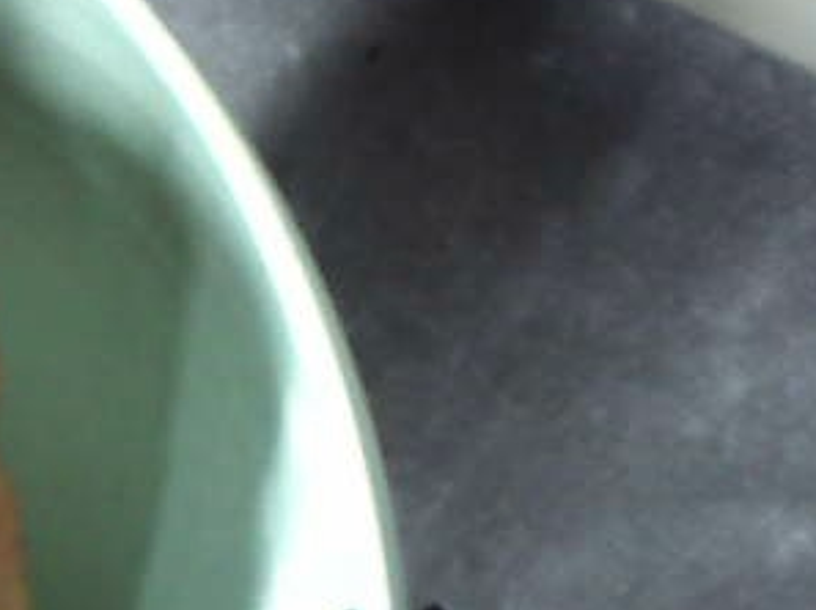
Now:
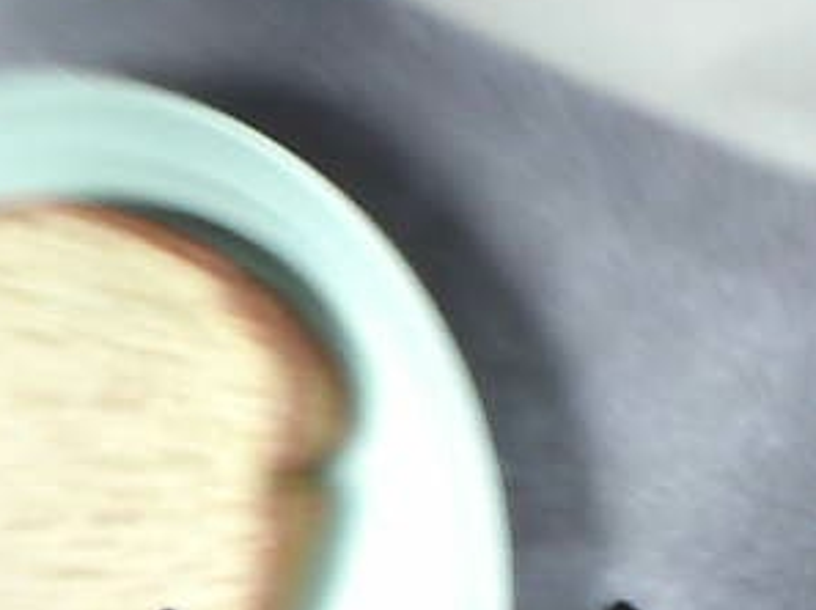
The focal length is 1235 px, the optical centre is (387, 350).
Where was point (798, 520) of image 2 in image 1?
out of view
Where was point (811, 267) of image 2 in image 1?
out of view
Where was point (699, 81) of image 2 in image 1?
out of view
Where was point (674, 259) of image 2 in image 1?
out of view
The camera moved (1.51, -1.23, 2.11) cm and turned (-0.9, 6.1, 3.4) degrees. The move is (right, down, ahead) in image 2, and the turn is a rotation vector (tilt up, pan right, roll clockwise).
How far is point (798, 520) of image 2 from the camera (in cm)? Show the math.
In image 1: out of view, so can't triangulate
Depth ≈ 20.6 cm
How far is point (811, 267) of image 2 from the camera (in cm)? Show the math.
In image 1: out of view, so can't triangulate
Depth ≈ 21.2 cm
